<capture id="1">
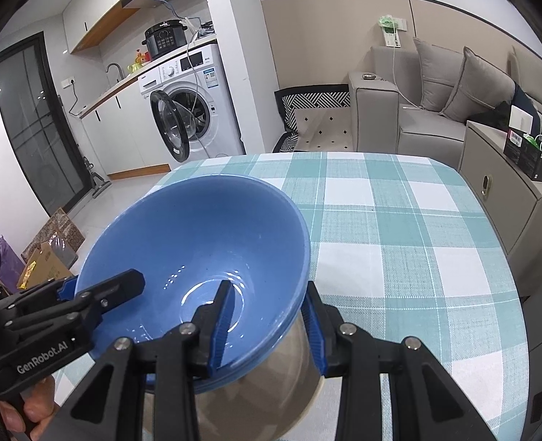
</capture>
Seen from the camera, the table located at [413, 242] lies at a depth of twenty-four centimetres.
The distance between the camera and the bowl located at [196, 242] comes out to twenty centimetres.
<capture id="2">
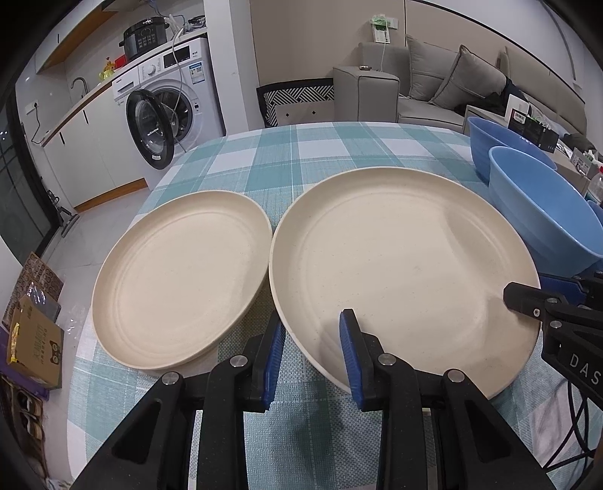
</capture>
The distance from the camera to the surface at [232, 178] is thirty-one centimetres.
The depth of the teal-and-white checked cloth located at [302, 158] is thirty-three centimetres.
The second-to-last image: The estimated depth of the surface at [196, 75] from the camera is one hundred centimetres.
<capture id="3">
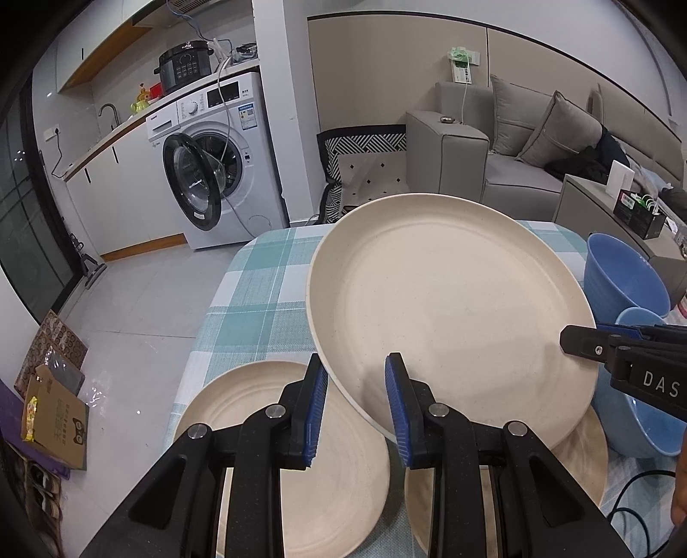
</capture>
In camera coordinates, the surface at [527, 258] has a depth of eighteen centimetres.
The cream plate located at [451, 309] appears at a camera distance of sixteen centimetres.
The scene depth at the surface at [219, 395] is twenty-two centimetres.
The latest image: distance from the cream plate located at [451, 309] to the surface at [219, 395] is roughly twenty-two centimetres
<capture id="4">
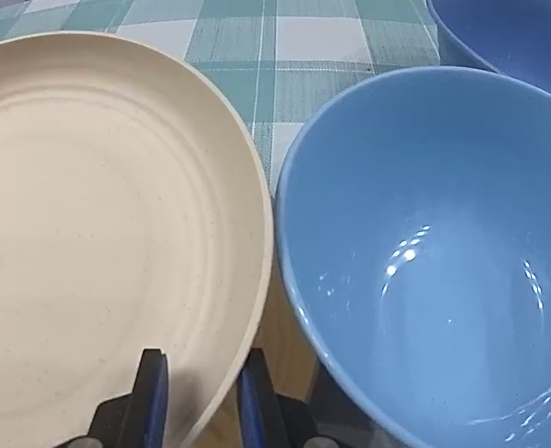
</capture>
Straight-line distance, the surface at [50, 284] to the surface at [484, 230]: twenty centimetres.
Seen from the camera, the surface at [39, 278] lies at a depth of fifteen centimetres.
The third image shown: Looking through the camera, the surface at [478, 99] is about one hundred four centimetres away.
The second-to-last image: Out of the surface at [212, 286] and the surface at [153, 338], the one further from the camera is the surface at [212, 286].
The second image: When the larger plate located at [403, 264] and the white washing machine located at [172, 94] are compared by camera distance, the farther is the white washing machine.
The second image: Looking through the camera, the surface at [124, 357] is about twelve centimetres away.
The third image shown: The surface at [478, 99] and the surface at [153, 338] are two hundred four centimetres apart.
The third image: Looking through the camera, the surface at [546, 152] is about eighty-nine centimetres away.
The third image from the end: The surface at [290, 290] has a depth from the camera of fourteen centimetres.
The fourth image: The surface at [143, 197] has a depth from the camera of sixteen centimetres.
